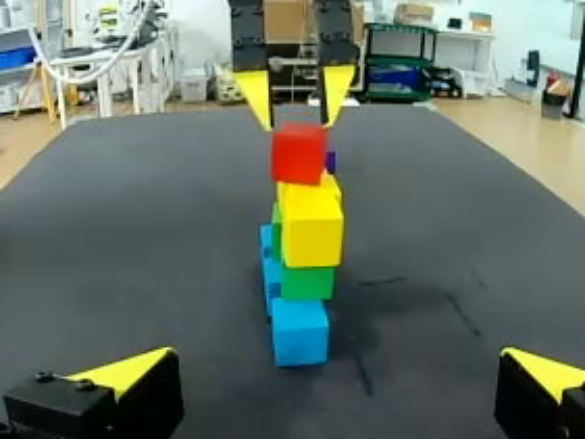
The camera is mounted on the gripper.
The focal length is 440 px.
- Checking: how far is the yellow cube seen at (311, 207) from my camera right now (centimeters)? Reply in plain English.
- Seen from the camera, the yellow cube seen at (311, 207) lies at a depth of 23.7cm.
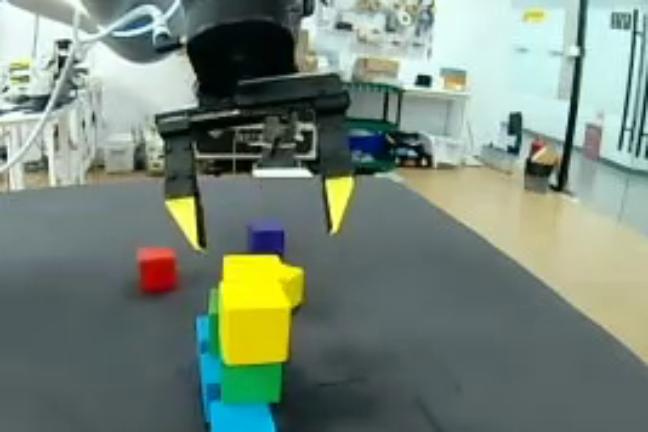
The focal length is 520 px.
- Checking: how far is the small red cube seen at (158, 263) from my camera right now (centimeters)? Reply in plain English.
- Seen from the camera, the small red cube seen at (158, 263) lies at a depth of 42.1cm.
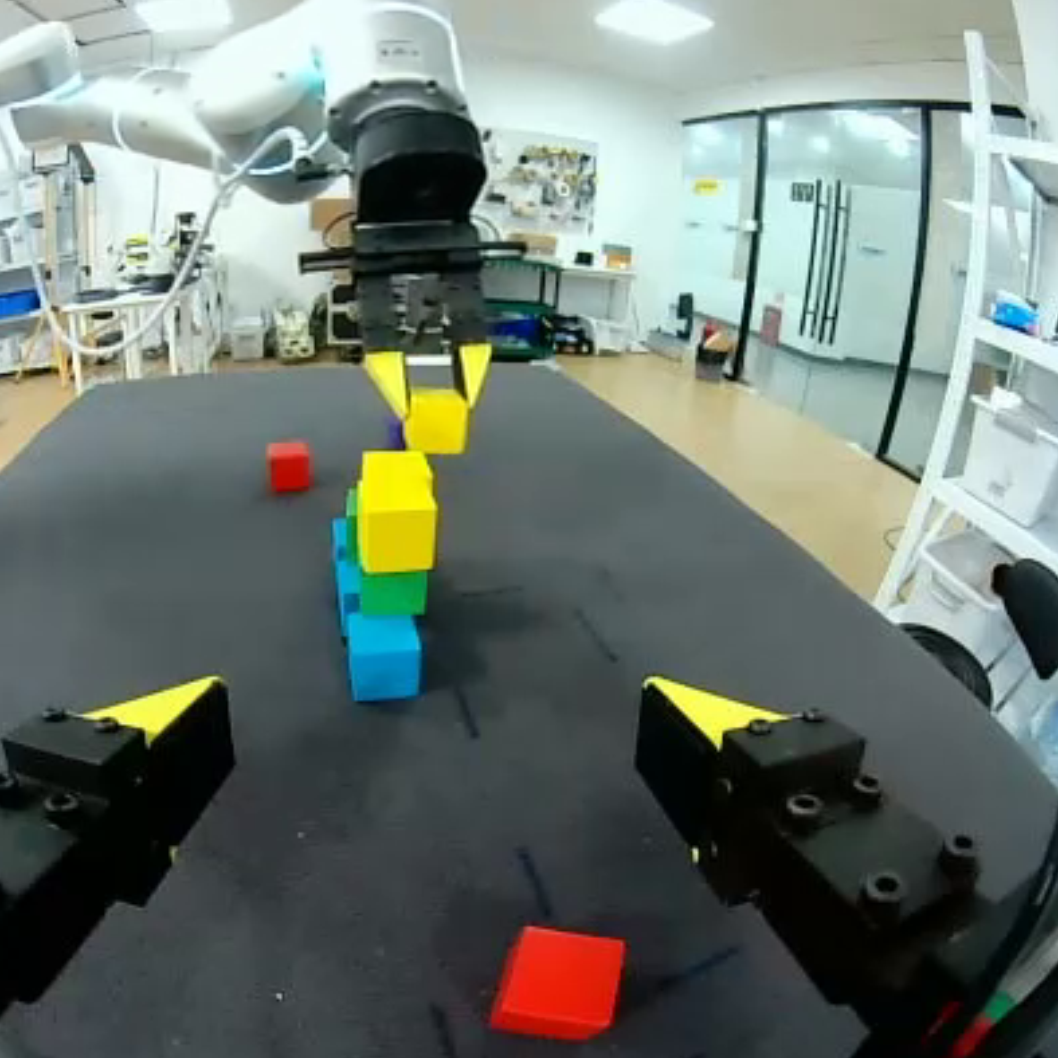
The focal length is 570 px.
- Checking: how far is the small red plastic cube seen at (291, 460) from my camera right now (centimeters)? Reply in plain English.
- Seen from the camera, the small red plastic cube seen at (291, 460) lies at a depth of 42.1cm.
